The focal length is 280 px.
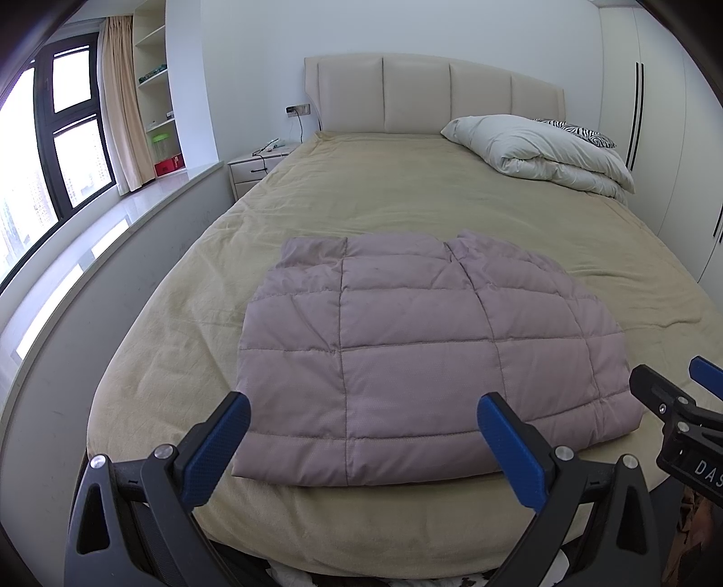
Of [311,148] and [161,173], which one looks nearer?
[311,148]

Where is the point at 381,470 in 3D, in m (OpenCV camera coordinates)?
(0.014, 0.114, 0.178)

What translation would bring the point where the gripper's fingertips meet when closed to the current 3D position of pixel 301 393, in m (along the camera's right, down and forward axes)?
(-0.048, 0.029, 0.080)

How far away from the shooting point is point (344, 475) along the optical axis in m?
0.18

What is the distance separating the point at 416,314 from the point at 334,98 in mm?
1735

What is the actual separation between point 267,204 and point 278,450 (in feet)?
2.13

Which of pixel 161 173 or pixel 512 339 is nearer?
pixel 512 339

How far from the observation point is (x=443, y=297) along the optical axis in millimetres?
259

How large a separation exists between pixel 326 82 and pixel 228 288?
5.368ft

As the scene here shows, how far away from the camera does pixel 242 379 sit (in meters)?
0.22

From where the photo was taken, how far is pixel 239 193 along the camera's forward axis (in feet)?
5.31

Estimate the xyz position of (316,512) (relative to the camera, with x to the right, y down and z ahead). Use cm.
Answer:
(-3.8, 16.6, 18.6)

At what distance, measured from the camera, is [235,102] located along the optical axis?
4.376ft

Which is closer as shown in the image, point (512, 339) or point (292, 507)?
point (292, 507)

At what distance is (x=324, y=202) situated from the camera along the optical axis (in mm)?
644

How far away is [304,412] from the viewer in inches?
7.93

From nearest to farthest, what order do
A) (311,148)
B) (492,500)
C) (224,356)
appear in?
1. (492,500)
2. (224,356)
3. (311,148)

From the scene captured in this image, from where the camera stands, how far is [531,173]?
2.726 ft

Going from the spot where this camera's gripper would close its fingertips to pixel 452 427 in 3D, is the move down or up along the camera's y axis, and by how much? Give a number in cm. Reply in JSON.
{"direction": "down", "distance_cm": 4.9}

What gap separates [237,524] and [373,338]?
0.21 m

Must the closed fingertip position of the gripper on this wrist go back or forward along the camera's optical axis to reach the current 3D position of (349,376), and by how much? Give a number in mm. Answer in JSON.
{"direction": "forward", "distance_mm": 86}

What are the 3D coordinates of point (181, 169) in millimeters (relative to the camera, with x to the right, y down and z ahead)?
(-1308, -1050, 1501)

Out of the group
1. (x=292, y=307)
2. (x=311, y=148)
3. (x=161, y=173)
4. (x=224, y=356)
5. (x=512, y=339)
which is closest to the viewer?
(x=512, y=339)

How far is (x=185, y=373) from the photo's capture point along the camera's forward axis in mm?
290

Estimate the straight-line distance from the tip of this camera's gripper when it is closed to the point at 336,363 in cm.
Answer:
9.6

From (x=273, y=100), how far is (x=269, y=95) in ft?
0.15

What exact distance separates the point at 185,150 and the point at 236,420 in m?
2.09
